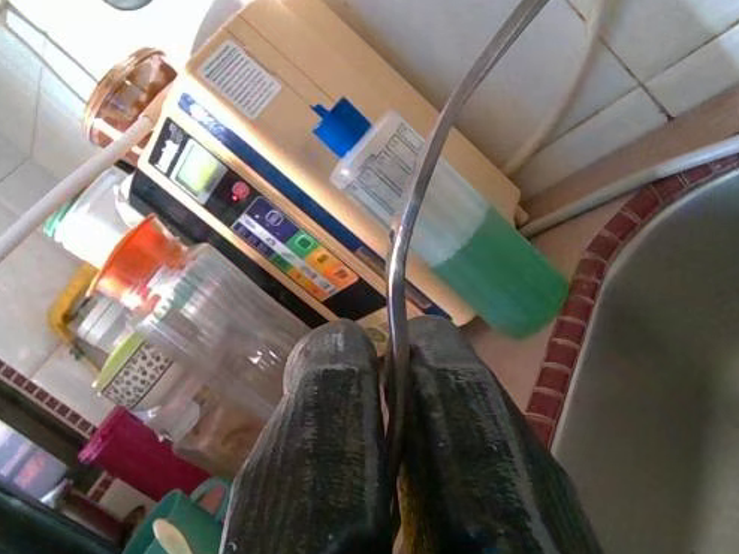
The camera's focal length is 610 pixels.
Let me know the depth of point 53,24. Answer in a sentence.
The z-distance from the camera to point 53,24 is 71.1cm.
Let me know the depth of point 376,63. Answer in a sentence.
The z-distance from the camera to point 376,63 is 47.4cm.
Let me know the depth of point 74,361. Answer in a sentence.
The z-distance from the camera to point 74,361 is 89.5cm.
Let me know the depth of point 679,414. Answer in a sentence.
The z-distance from the camera to point 679,414 is 40.0cm.
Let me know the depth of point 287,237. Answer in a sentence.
The z-distance from the camera to point 287,237 is 45.8cm.
